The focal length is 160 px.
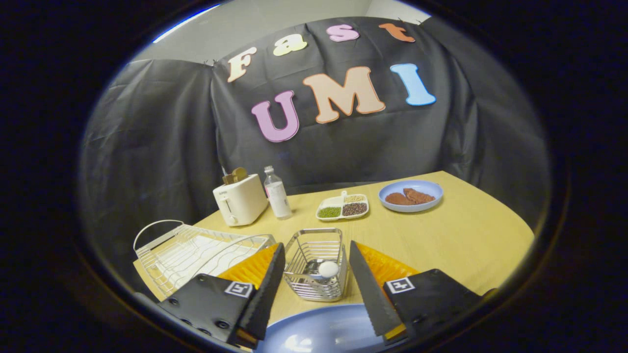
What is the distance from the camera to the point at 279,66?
0.713 meters

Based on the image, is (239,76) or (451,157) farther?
(239,76)

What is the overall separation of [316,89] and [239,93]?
1.785ft

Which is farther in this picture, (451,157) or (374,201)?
(451,157)

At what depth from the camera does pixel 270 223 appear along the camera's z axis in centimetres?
50.6

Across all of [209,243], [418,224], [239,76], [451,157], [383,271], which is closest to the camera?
[383,271]

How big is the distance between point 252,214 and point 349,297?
44.9 cm

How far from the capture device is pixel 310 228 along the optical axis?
0.423 metres

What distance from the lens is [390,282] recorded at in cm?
6.7

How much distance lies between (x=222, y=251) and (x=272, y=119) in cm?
78.8

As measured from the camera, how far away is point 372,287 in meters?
0.075

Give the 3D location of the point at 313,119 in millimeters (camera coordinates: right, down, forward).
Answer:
(-18, -371, 762)

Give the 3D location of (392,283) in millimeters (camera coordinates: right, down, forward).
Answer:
(42, 64, 65)

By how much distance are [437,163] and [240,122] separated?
1166 millimetres

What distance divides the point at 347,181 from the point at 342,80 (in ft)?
2.009

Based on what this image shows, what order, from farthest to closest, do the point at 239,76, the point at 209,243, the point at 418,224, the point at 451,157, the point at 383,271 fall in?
the point at 239,76 → the point at 451,157 → the point at 209,243 → the point at 418,224 → the point at 383,271

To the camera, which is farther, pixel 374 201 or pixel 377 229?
pixel 374 201

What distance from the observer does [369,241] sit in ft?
1.007

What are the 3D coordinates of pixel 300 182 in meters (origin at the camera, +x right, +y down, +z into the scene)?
(-0.091, -0.004, 0.890)

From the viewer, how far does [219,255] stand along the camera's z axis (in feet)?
1.040

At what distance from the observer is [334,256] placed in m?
0.270

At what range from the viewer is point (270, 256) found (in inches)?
4.74

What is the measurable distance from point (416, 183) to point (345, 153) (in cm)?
39.1
